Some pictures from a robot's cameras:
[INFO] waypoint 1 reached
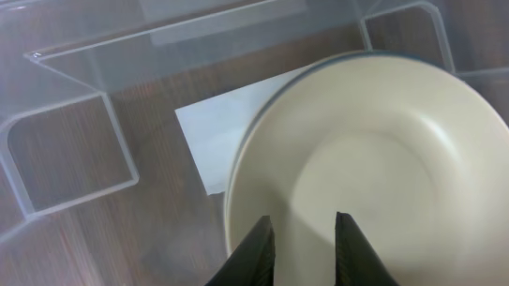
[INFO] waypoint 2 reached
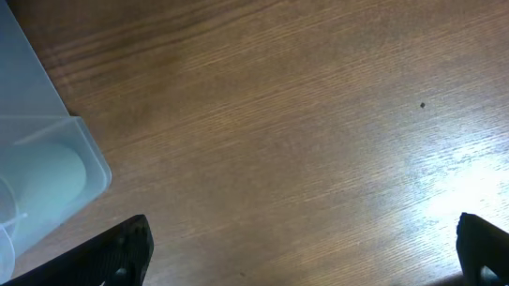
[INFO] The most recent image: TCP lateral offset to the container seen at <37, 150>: Left by 24 centimeters
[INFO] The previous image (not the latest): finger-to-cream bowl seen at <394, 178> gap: 17 centimeters
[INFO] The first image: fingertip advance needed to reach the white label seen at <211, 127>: 14 centimeters
